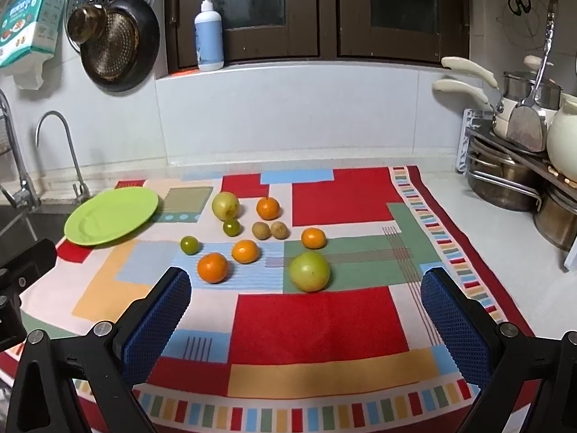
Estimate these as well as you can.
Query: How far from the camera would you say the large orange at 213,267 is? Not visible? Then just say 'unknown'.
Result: 33.2 centimeters
